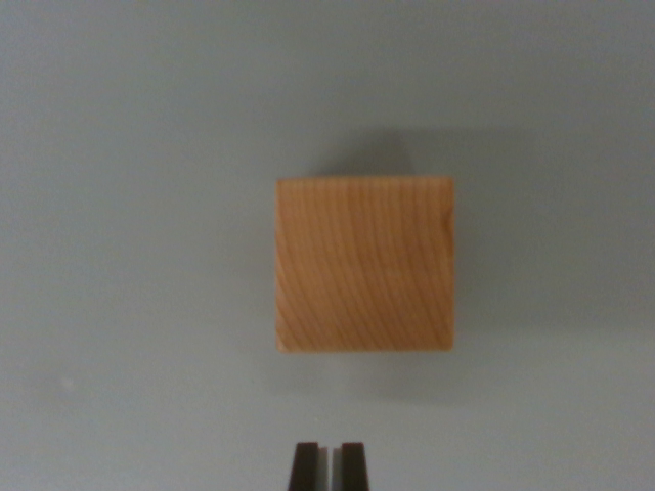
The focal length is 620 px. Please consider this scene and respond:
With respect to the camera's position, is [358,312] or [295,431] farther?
[295,431]

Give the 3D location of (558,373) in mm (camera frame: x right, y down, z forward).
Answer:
(71, 38, 198)

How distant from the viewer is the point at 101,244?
0.195 m

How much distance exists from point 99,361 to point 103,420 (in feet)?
0.060

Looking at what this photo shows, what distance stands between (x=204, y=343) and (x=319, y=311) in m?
0.057

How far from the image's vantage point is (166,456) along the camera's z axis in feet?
0.640

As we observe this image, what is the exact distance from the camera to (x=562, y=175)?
0.649 feet

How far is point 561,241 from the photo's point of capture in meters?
0.198

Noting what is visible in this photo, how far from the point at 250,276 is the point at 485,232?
75 mm

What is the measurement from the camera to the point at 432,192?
0.154 m

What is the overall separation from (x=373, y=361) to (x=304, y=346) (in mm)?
48

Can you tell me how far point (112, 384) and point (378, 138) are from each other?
113 mm

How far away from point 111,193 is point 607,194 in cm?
15.5

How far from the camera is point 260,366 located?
0.196 m

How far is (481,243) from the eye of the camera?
197 millimetres

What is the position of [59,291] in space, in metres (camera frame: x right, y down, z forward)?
(-0.084, 0.012, 0.195)

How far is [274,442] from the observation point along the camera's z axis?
0.642ft

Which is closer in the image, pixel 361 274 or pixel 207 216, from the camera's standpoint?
pixel 361 274

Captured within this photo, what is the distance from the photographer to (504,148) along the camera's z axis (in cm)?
19.8

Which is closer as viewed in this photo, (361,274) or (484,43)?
(361,274)

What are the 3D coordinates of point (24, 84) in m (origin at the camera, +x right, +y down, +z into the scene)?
(-0.095, -0.052, 0.195)
